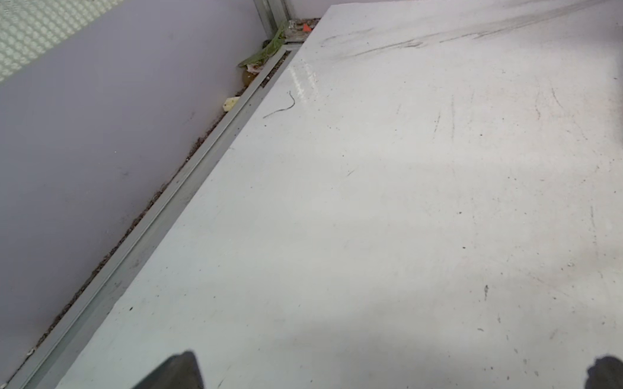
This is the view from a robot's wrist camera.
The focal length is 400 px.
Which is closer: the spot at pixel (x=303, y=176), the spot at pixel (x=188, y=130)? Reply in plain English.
The spot at pixel (x=303, y=176).
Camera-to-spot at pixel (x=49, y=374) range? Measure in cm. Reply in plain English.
Estimated at 27.2cm.
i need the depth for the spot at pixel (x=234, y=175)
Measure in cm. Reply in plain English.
Roughly 30.7cm.
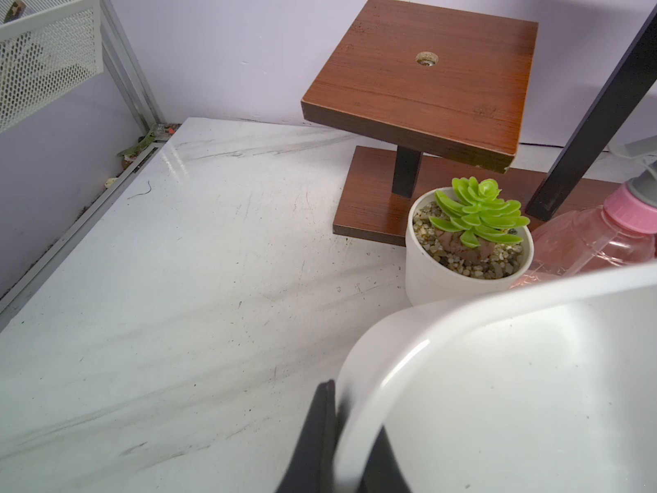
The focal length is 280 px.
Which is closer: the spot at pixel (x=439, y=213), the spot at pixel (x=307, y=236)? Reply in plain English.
The spot at pixel (x=439, y=213).
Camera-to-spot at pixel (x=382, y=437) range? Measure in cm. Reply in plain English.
Estimated at 6.6cm.
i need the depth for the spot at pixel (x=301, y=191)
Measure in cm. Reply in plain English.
Roughly 36.9cm.
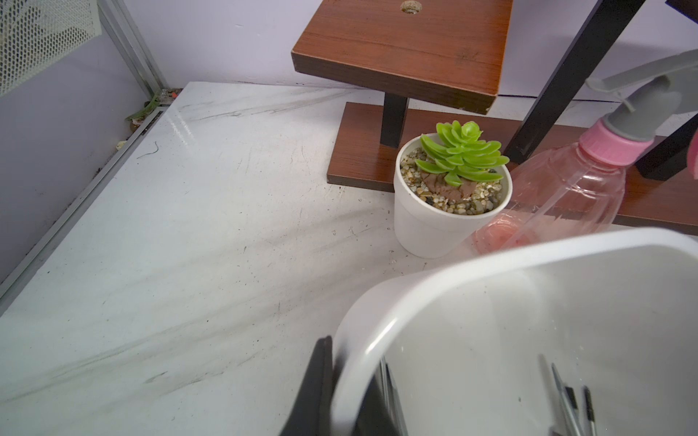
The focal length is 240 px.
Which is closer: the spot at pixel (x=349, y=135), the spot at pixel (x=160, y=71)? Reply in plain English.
The spot at pixel (x=349, y=135).
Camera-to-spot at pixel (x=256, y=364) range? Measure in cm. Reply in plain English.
Estimated at 20.4cm.
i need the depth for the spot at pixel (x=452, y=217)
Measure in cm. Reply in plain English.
Roughly 18.4cm.
